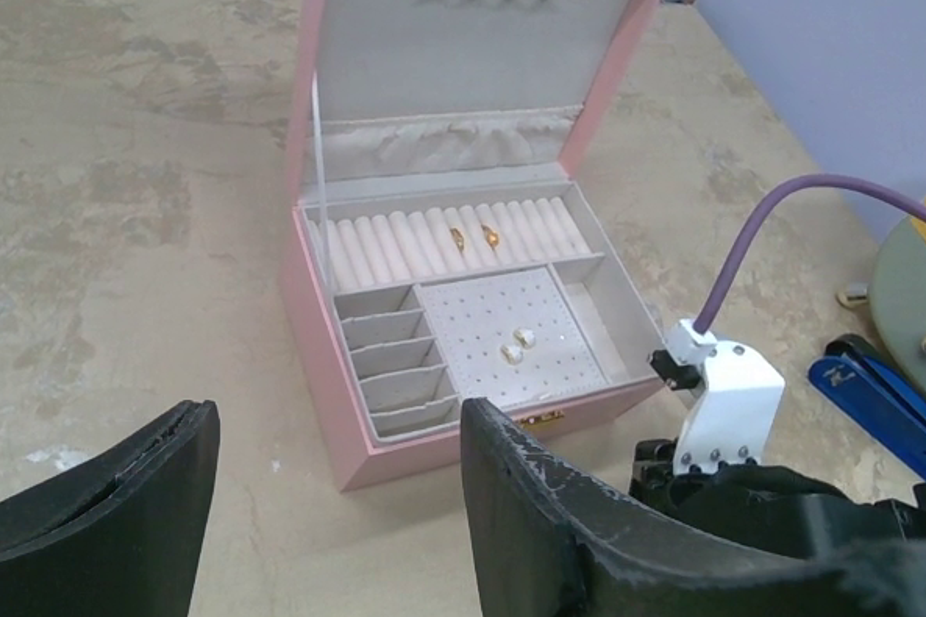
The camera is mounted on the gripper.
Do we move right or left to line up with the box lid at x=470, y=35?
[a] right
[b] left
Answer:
[a]
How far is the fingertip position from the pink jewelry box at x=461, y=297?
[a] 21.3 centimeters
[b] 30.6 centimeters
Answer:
[b]
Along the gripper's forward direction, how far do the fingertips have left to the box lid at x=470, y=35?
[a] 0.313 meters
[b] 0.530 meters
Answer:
[a]
